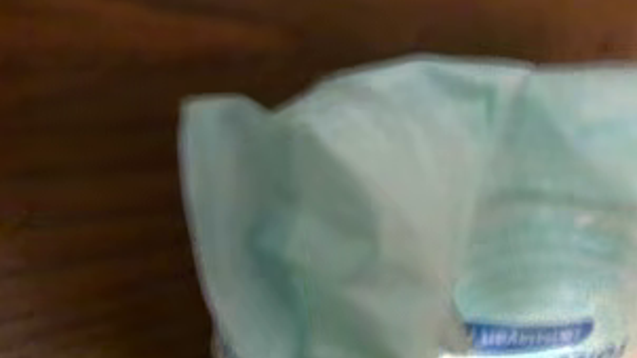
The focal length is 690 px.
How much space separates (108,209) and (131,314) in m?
0.017

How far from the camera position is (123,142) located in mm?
84

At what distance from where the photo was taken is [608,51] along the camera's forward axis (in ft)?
0.467

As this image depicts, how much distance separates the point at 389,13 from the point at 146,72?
0.129 feet

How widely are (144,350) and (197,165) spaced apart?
29mm

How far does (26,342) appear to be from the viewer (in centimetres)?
8.6

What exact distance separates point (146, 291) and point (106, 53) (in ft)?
0.110

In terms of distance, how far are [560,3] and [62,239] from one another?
0.097 meters

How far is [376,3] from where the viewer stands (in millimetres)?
102

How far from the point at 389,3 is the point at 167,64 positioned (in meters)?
0.036

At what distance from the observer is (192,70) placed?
3.43 inches

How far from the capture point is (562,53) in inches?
5.25

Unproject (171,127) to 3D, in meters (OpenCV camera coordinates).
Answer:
(-0.019, -0.007, 0.088)

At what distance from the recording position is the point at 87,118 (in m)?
0.081

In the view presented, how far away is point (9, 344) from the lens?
0.085m

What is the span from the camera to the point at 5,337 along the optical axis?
0.084 meters

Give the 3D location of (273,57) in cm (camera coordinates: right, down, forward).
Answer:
(-0.6, -1.7, 9.4)

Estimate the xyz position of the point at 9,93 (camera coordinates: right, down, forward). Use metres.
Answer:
(-0.034, -0.009, 0.075)
